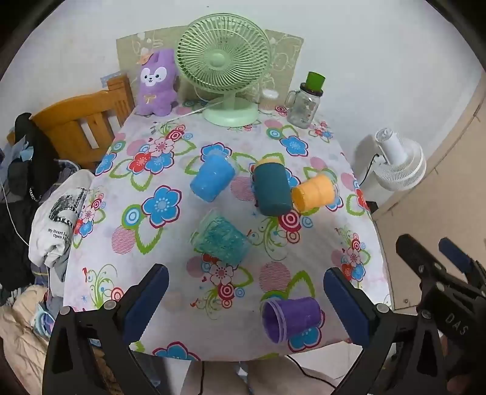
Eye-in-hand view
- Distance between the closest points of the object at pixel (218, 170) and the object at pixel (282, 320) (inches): 7.8
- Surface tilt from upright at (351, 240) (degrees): 90
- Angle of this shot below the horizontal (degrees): 56
